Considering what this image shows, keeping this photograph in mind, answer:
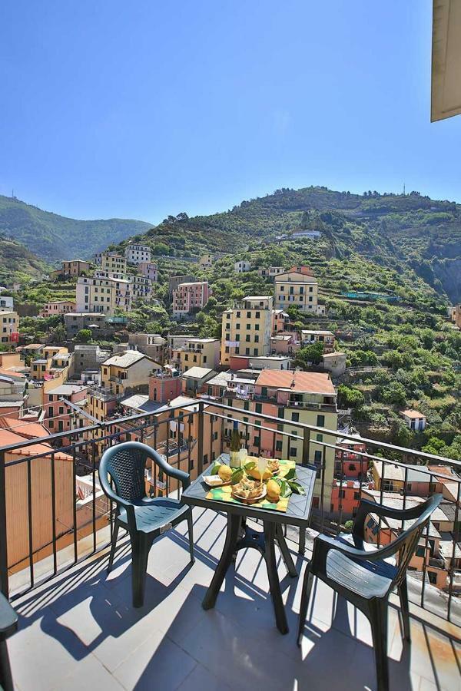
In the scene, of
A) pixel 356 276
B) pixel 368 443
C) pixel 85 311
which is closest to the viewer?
pixel 368 443

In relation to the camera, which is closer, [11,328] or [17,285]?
[11,328]

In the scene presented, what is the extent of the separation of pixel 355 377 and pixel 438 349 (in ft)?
50.1

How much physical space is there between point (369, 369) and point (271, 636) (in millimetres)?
35627

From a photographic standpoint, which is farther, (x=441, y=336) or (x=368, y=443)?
(x=441, y=336)

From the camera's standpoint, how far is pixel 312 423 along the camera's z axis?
21.1 meters

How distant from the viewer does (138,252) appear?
69.6 meters

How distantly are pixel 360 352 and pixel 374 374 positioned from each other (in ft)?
10.3

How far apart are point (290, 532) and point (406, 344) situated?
134 feet

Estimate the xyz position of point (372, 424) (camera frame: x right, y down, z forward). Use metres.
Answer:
(12.33, 6.85, 28.25)

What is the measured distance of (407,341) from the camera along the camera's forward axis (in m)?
39.2

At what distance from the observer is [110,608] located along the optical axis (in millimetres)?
2037

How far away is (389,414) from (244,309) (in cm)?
1666

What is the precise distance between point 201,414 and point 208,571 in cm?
137

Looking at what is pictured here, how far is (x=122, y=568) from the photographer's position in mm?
2402

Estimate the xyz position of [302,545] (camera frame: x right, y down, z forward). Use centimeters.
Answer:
(59, 163, 265)

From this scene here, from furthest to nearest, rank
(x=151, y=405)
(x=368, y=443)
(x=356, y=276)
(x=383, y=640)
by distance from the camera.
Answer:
(x=356, y=276) → (x=151, y=405) → (x=368, y=443) → (x=383, y=640)

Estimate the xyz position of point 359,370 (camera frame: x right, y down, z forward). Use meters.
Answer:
(13.64, 2.63, 34.22)

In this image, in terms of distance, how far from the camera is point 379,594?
149 centimetres

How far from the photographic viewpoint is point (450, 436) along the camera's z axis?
90.9 feet

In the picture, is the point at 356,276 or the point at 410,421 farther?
the point at 356,276

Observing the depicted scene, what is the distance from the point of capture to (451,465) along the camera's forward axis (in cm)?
199

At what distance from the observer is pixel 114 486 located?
241cm
